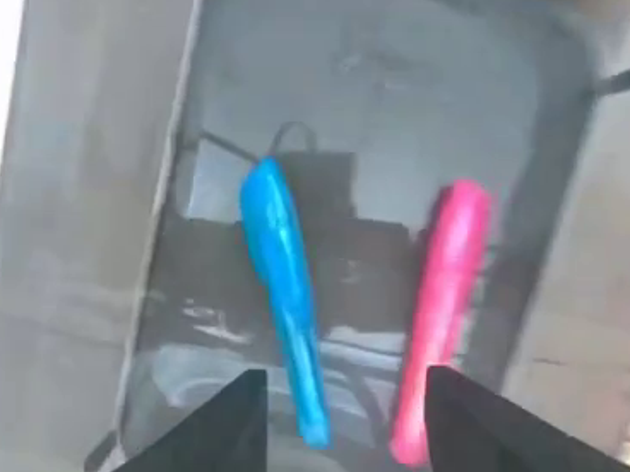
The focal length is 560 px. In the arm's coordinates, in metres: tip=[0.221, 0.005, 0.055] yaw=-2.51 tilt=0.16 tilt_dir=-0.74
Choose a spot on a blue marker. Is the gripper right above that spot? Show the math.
Blue marker: pixel (283, 296)
Going straight down, the gripper lands at: (337, 309)
Offset right in the image ≈ -0.017 m
Offset up in the image ≈ 0.007 m
Image right, in the arm's axes = (cos(yaw), sin(yaw)) = (cos(-2.51), sin(-2.51)) = (-0.807, -0.590)
Image up, in the arm's axes = (-sin(yaw), cos(yaw)) = (0.590, -0.807)
Move = offset right × image right + offset up × image up = -0.017 × (-0.807, -0.590) + 0.007 × (0.590, -0.807) = (0.018, 0.004) m
Goal = tip + move = (0.221, 0.005) + (0.018, 0.004) = (0.239, 0.009) m
Length of the move = √(0.018² + 0.004²) = 0.018 m
Lined up (within 0.02 m)? 0.018 < 0.02, so yes
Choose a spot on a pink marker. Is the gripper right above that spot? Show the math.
Pink marker: pixel (439, 310)
Going straight down, the gripper lands at: (337, 309)
Offset right in the image ≈ 0.030 m
Offset up in the image ≈ 0.002 m
Image right, in the arm's axes = (cos(yaw), sin(yaw)) = (cos(-2.51), sin(-2.51)) = (-0.807, -0.590)
Image up, in the arm's axes = (-sin(yaw), cos(yaw)) = (0.590, -0.807)
Move = offset right × image right + offset up × image up = 0.030 × (-0.807, -0.590) + 0.002 × (0.590, -0.807) = (-0.023, -0.019) m
Goal = tip + move = (0.221, 0.005) + (-0.023, -0.019) = (0.198, -0.014) m
Length of the move = √((-0.023)² + (-0.019)²) = 0.030 m
Lined up (within 0.02 m)? 0.030 ≥ 0.02, so no
